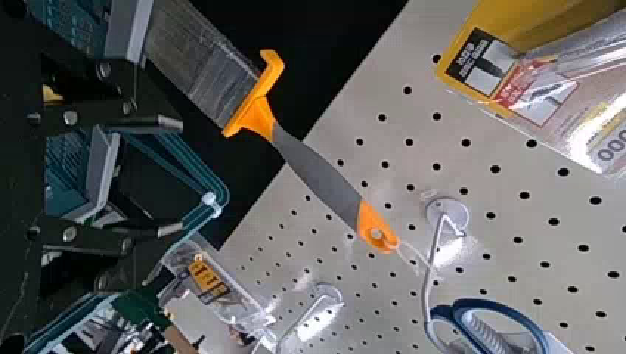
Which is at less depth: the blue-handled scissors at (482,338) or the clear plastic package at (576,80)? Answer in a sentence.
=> The clear plastic package is closest.
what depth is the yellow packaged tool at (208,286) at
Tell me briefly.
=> Estimated at 303 mm.
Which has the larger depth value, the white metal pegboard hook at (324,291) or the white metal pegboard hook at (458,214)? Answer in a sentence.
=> I think the white metal pegboard hook at (324,291).
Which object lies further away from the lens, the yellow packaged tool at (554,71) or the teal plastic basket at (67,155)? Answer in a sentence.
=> The teal plastic basket sits farther back.
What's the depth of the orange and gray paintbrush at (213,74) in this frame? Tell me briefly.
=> Close to 208 mm.
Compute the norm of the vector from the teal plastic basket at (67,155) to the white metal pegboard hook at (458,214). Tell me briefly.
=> Close to 363 mm.
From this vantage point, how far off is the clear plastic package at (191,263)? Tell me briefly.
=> Somewhere near 296 mm.
